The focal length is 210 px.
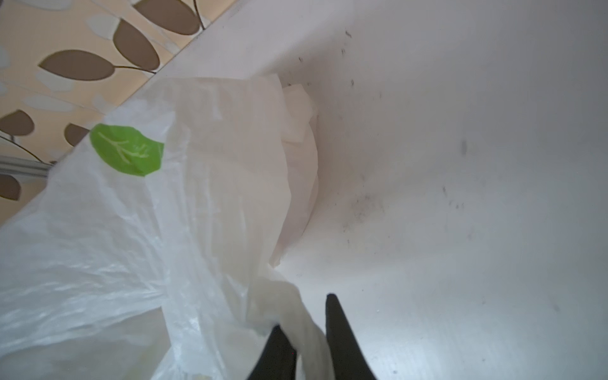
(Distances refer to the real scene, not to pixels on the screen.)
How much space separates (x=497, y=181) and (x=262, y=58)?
0.34 m

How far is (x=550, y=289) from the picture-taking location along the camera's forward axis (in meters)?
0.17

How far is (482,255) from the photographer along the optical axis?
7.45 inches

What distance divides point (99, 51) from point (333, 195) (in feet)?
1.79

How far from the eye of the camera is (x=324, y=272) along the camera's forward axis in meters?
0.24

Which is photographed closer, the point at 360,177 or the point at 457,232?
the point at 457,232

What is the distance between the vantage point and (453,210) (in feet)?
0.67

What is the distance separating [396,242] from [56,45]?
65.9 centimetres

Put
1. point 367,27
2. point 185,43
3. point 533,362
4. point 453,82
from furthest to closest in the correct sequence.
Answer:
point 185,43 > point 367,27 > point 453,82 > point 533,362

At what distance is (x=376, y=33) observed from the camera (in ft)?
0.86

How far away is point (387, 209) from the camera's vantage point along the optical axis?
0.746ft

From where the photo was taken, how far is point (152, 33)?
0.42 m

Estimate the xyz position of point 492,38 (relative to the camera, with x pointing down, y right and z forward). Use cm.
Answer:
(-13.5, 18.0, 21.1)

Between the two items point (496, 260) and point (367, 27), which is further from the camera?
point (367, 27)

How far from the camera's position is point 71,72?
0.44 meters

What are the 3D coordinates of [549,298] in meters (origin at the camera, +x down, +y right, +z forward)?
(0.085, 0.189, 0.168)

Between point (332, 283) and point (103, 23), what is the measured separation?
57.0cm

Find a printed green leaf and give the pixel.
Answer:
(126,149)
